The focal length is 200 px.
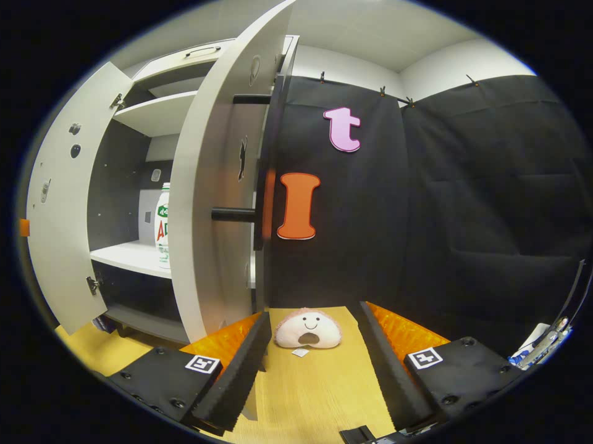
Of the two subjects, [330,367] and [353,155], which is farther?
[353,155]

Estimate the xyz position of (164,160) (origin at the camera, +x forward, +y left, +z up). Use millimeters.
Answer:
(585, 497, 262)

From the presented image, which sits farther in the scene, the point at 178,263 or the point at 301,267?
the point at 301,267

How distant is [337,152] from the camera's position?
862mm

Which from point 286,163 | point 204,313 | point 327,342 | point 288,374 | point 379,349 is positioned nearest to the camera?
point 379,349

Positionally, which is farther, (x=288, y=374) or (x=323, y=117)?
(x=323, y=117)

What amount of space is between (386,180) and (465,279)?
66.0cm

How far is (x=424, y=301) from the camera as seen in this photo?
2.434 ft

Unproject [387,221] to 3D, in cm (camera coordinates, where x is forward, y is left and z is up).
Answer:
(88.6, -44.2, 0.4)

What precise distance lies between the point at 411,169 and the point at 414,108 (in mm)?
490

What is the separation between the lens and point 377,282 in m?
0.883

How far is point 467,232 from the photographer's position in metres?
0.613

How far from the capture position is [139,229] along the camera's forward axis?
0.571m

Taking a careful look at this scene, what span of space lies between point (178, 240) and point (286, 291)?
832 mm

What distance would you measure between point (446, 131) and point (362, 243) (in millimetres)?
826

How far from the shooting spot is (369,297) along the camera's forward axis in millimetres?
880

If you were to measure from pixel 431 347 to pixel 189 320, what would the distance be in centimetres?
13.4

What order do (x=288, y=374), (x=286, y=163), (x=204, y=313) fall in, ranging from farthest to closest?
(x=286, y=163) → (x=288, y=374) → (x=204, y=313)

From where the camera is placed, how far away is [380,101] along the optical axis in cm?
89.3

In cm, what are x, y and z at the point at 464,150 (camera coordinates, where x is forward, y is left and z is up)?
(61.7, -78.0, 39.4)

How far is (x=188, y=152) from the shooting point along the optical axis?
0.283 feet

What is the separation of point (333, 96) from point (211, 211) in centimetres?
110.3

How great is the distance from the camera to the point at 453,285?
0.627 metres
